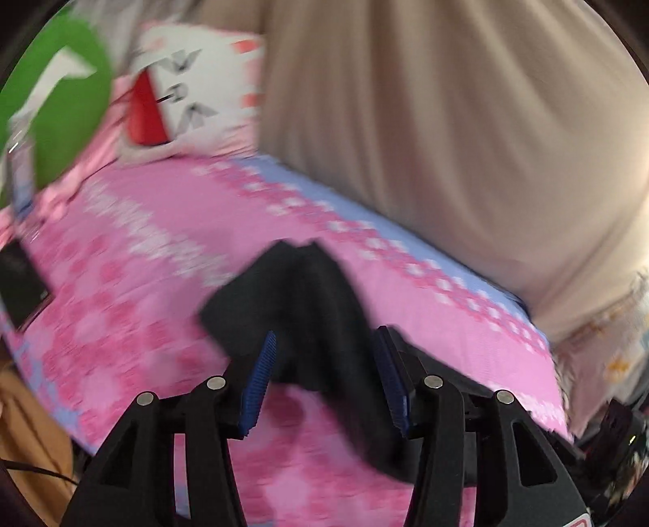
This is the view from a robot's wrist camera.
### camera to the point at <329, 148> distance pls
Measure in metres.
About 0.565 metres

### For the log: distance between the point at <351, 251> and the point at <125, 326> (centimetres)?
About 39.2 centimetres

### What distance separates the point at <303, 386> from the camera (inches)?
About 9.4 inches

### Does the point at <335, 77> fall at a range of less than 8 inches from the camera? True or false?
False

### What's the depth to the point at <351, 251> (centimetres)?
About 47.6 centimetres

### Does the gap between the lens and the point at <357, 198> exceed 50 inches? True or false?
False

